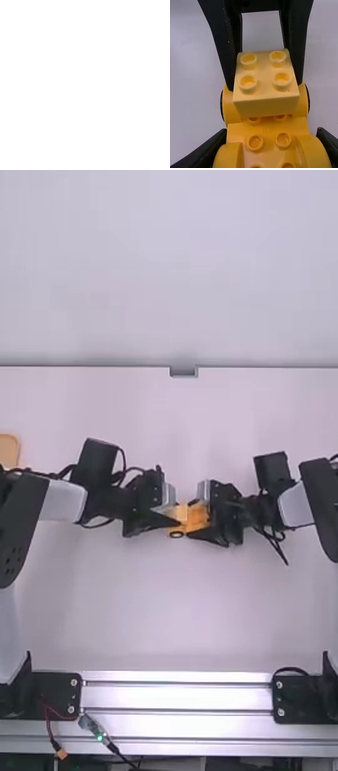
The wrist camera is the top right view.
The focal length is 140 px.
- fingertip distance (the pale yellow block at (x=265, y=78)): 4.4 centimetres
